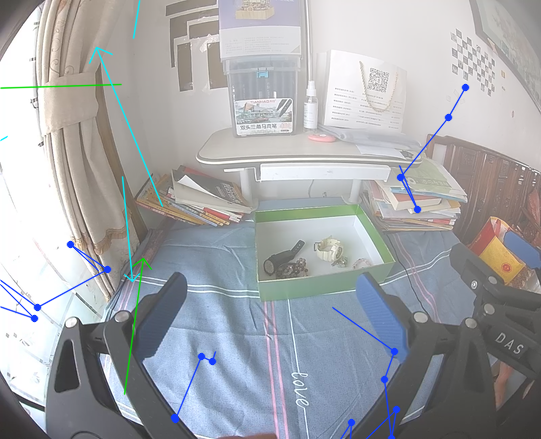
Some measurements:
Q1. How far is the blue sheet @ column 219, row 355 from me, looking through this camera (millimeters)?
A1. 293 mm.

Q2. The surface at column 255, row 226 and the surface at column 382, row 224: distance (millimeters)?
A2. 351 mm.

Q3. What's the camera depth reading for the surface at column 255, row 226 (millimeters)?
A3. 474 mm.

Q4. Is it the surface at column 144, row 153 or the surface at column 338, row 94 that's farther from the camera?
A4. The surface at column 144, row 153.

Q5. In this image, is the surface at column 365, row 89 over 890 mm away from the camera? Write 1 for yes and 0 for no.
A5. 0

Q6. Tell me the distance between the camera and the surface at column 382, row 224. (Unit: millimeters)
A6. 524 mm.

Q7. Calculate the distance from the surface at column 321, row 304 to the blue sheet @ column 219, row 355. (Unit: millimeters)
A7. 217 mm.

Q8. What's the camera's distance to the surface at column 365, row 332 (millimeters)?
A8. 314 mm.

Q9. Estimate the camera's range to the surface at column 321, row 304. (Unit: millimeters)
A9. 376 mm.

